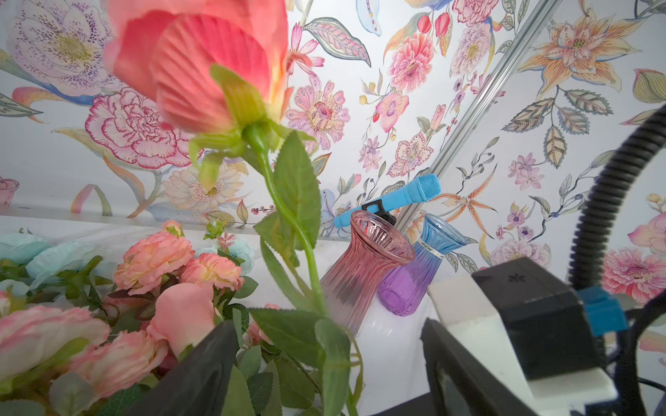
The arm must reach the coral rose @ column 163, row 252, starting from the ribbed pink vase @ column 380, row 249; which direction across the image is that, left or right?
left
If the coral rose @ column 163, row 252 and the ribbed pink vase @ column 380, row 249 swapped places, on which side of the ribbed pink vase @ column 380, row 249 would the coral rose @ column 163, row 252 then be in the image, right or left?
right
